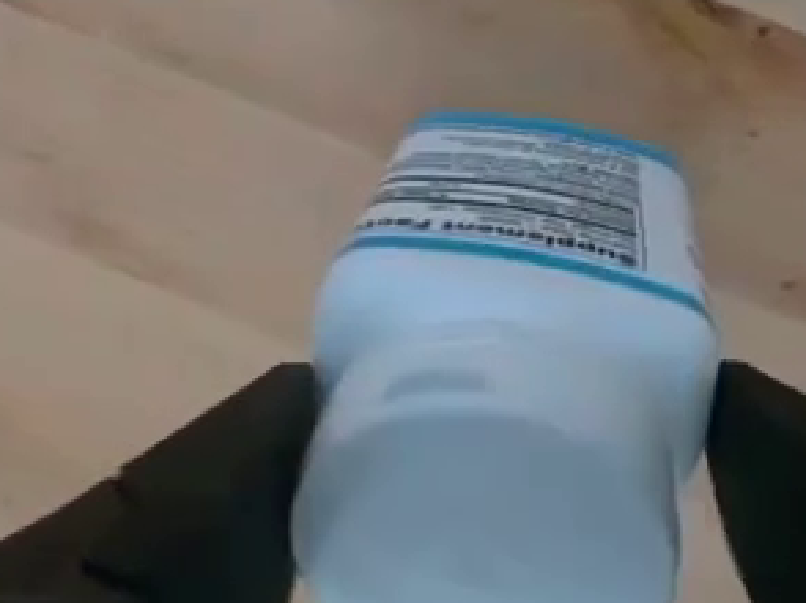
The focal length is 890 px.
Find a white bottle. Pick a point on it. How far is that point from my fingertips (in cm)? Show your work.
Where the fingertips would meet: at (519, 397), depth ≈ 10.9 cm
White bottle: at (516, 349), depth ≈ 8.5 cm
Ahead = object depth - fingertip depth = 8.5 - 10.9 = -2.4 cm
Right of the fingertips ≈ -0.3 cm
Down from the fingertips ≈ -0.9 cm
Straight-line distance = √(ahead² + right² + down²) = √((-2.4)² + (-0.3)² + (-0.9)²) = 2.6 cm
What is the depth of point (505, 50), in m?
0.143
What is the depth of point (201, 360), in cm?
18.2
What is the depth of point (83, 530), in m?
0.065
